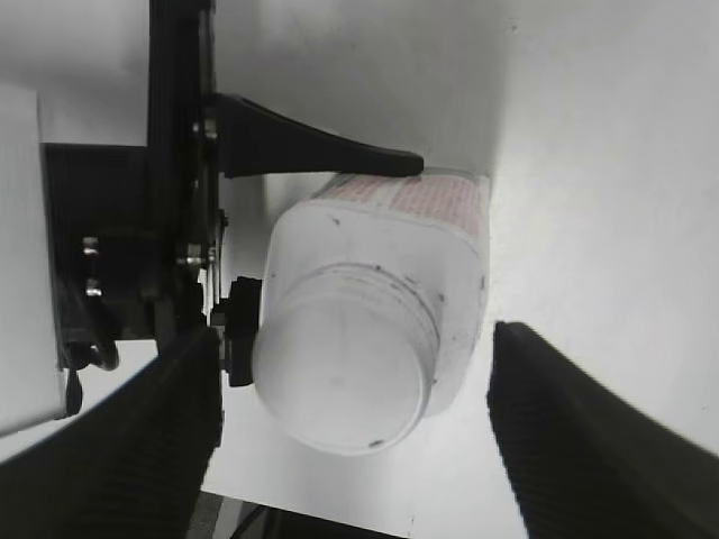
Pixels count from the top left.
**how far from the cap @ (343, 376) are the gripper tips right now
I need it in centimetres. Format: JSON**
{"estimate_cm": 1.6}

